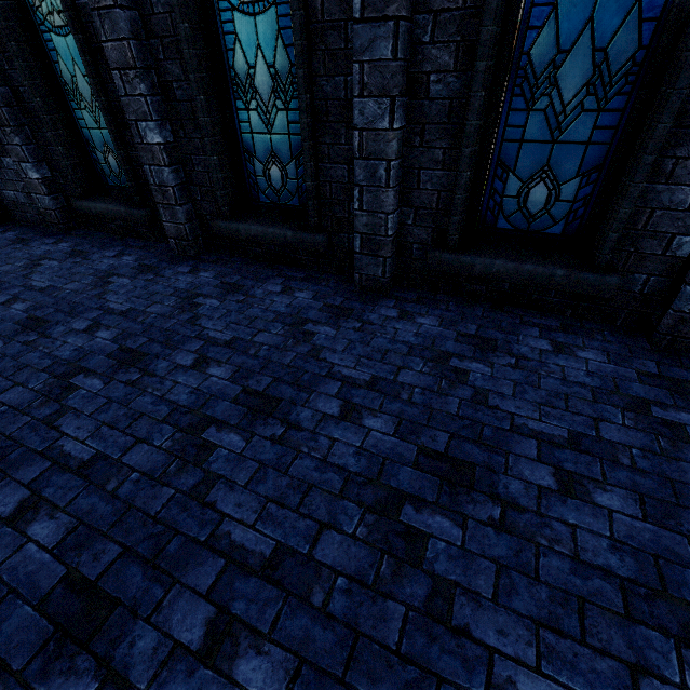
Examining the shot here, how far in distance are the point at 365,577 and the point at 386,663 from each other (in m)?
0.34

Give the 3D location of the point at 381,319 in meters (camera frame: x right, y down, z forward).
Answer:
(0.39, -0.28, 3.70)

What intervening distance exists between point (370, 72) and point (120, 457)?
3.60 metres

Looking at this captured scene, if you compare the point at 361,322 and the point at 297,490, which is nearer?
the point at 297,490

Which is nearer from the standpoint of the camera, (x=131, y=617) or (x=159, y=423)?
(x=131, y=617)

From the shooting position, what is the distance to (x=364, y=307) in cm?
390

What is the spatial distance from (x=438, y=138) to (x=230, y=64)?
2.54 meters

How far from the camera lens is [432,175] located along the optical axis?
3.43 m

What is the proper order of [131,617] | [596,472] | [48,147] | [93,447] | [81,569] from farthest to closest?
[48,147] > [93,447] > [596,472] > [81,569] > [131,617]

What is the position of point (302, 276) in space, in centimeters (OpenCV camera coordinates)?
(-55, -89, 454)

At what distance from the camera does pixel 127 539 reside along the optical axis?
77.0 inches

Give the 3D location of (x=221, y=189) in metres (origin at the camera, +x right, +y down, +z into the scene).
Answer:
(-1.59, -2.00, 4.45)

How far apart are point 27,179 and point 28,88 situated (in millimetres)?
1520

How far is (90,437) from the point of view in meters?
2.53

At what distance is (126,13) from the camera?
3585mm

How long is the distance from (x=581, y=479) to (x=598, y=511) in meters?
0.20

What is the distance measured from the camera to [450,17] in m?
2.74

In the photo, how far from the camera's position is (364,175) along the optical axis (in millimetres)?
3435

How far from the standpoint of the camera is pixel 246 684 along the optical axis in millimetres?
1473

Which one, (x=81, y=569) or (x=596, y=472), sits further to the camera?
(x=596, y=472)

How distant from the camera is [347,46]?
10.3 ft

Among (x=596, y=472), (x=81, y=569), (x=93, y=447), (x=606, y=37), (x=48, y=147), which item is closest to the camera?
(x=81, y=569)

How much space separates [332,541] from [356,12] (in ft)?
12.6
